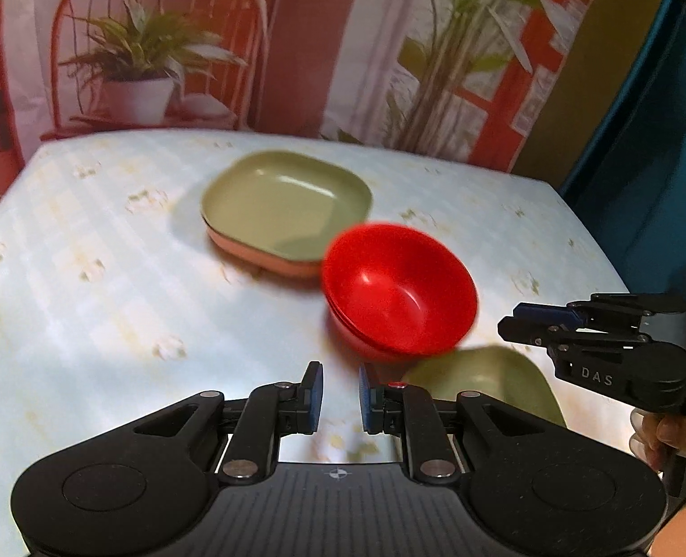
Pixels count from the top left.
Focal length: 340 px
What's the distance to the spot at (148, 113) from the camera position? about 18.1 in
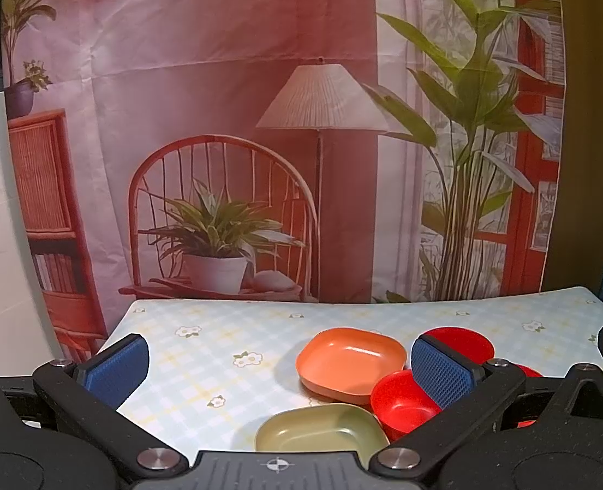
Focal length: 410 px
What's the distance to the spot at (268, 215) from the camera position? about 32.3 in
